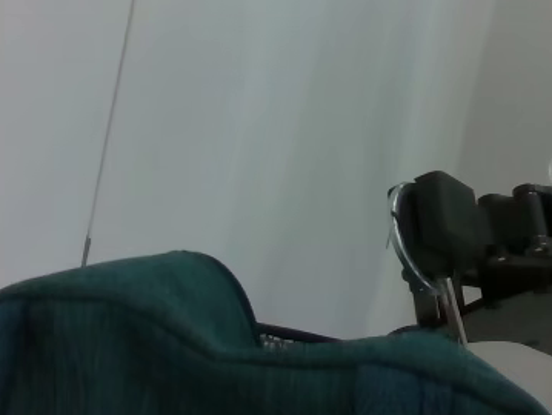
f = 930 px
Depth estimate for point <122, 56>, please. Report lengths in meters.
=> Around 0.597m
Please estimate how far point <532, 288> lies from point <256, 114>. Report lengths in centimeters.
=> Around 53.3cm
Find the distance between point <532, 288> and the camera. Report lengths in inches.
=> Around 10.6in
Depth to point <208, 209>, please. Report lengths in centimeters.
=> Around 75.2cm
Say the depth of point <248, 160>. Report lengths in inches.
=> Around 31.3in
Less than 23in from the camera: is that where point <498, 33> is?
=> No
